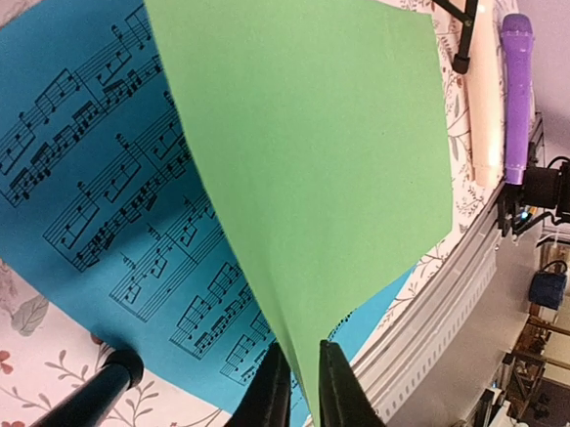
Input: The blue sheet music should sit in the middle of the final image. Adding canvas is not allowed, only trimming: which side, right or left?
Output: right
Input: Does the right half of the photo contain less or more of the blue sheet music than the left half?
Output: less
